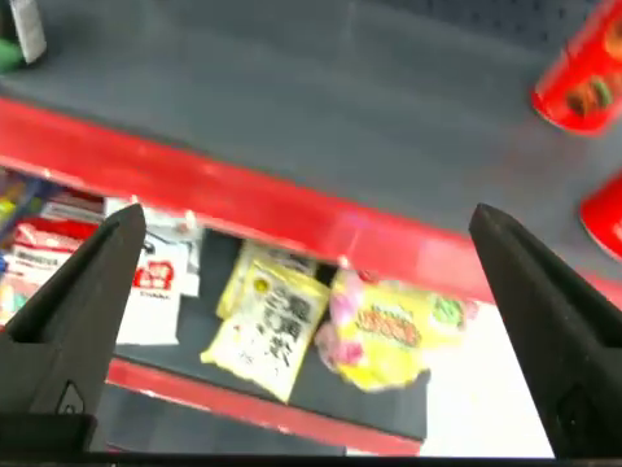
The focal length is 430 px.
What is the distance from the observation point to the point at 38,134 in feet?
0.805

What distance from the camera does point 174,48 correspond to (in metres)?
0.313

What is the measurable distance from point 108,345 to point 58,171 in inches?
8.17

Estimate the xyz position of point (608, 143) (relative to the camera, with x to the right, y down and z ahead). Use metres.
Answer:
(0.252, -0.077, 0.383)

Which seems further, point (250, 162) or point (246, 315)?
point (246, 315)

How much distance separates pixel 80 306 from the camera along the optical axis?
8.4 cm

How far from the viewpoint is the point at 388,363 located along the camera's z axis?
0.642 m

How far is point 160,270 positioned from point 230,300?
0.394 feet

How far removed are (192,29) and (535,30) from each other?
0.359 meters

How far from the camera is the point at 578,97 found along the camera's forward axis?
373mm

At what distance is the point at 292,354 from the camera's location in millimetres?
659

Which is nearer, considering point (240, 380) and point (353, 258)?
point (353, 258)

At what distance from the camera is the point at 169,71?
0.295m

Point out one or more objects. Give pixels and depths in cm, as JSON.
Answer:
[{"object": "red cans", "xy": [620, 65], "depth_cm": 35.4}]

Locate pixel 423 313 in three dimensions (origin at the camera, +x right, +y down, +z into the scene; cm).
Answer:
(14.2, 10.2, 55.7)

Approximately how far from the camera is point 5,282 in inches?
22.32

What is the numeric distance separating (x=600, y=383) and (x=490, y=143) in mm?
297

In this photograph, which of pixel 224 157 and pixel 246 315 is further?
pixel 246 315
